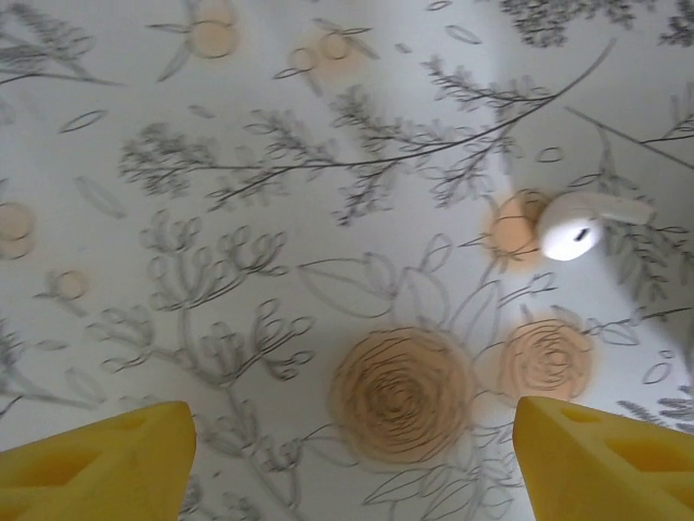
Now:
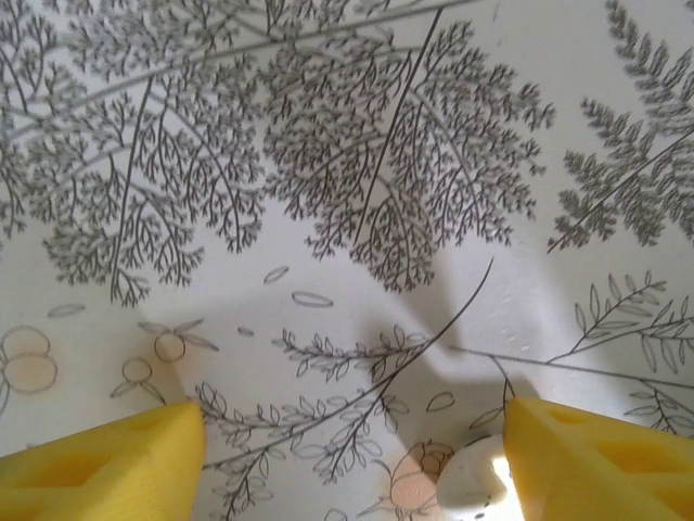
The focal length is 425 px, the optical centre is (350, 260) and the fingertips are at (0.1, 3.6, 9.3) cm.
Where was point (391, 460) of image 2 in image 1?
[498, 198]
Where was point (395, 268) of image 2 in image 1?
[535, 26]
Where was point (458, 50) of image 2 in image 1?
out of view
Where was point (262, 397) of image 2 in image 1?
[403, 112]
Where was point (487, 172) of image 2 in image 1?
out of view
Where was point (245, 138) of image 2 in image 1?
out of view
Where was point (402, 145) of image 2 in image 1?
out of view
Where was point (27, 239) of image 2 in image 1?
out of view
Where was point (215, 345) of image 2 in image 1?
[376, 54]
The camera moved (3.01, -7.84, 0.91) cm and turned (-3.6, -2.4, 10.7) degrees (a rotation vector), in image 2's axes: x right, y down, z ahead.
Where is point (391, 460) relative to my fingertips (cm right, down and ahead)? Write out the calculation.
Same point in image 1: (498, 198)
Lens distortion: small
Corrected for the turn = (498, 198) rotated by (3.6, 2.4, -10.7) degrees = (503, 140)
Disparity in y = 140 - 460 = -320 px
Pixels from centre = 140 - 260 = -120 px
Depth = (focal length * move down - pixels from centre * move ahead) / disparity = (425 * (-7.84) - (-120) * 0.91) / (-320) = (-3332 - (-109.2)) / (-320) = -3222.8 / (-320) = 10.1 cm
Right of the camera = (x - centre x) * depth / focal length = (391 - 350) * 10.1 / 425 = 1.0 cm
Down from the camera = (y - centre y) * depth / focal length = (460 - 260) * 10.1 / 425 = 4.8 cm
Offset = (right, down, depth) - fingertips = (1.0, 4.8, 10.1) - (0.1, 3.6, 9.3) = (0.9, 1.2, 0.8) cm
If I closed now, would that point be between the fingertips? maybe
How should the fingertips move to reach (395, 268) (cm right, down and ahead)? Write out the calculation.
Same point in image 1: (535, 26)
Lens distortion: small
Corrected for the turn = (535, 26) rotated by (3.6, 2.4, -10.7) degrees = (512, -49)
Disparity in y = -49 - 268 = -317 px
Pixels from centre = -49 - 260 = -309 px
Depth = (focal length * move down - pixels from centre * move ahead) / disparity = (425 * (-7.84) - (-309) * 0.91) / (-317) = (-3332 - (-281.19)) / (-317) = -3050.81 / (-317) = 9.6 cm
Right of the camera = (x - centre x) * depth / focal length = (395 - 350) * 9.6 / 425 = 1.0 cm
Down from the camera = (y - centre y) * depth / focal length = (268 - 260) * 9.6 / 425 = 0.2 cm
Offset = (right, down, depth) - fingertips = (1.0, 0.2, 9.6) - (0.1, 3.6, 9.3) = (0.9, -3.4, 0.3) cm
If I closed now, would that point be between the fingertips? no
